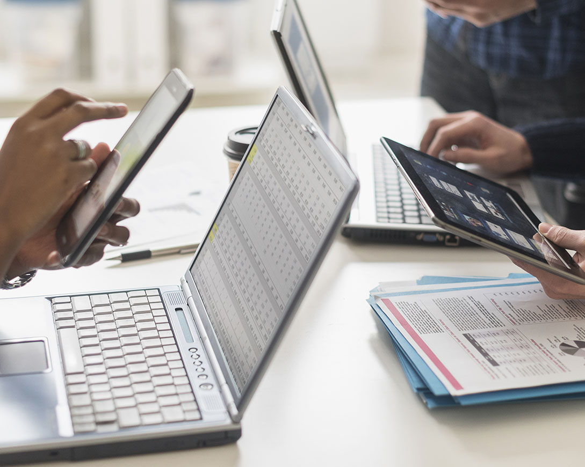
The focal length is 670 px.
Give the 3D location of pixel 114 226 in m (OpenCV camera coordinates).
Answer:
(-0.23, -0.01, 0.85)

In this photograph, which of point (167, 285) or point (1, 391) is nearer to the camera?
point (1, 391)

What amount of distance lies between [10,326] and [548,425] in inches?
22.0

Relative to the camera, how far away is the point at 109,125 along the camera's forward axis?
4.42 ft

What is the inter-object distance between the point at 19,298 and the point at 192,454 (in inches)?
12.2

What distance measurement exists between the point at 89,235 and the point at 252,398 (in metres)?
0.26

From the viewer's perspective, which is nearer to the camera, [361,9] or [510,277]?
[510,277]

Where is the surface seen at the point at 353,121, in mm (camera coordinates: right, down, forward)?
(135, -249, 1477)

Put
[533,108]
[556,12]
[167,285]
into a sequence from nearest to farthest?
[167,285] → [556,12] → [533,108]

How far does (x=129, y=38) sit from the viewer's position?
3049mm

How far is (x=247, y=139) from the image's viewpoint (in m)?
0.91

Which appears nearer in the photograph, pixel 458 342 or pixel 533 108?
pixel 458 342

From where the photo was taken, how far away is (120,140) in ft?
2.64

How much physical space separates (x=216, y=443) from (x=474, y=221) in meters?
0.37

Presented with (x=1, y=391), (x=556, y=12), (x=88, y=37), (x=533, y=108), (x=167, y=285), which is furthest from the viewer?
(x=88, y=37)

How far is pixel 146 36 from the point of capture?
3.03 meters

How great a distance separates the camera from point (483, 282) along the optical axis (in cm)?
84

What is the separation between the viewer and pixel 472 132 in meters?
1.22

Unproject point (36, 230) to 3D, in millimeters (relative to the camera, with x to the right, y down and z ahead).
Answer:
(-271, -4, 708)

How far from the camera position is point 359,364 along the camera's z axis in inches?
27.9

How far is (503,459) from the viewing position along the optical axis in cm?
59

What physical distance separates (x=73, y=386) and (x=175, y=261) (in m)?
0.33

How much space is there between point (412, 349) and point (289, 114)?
27cm
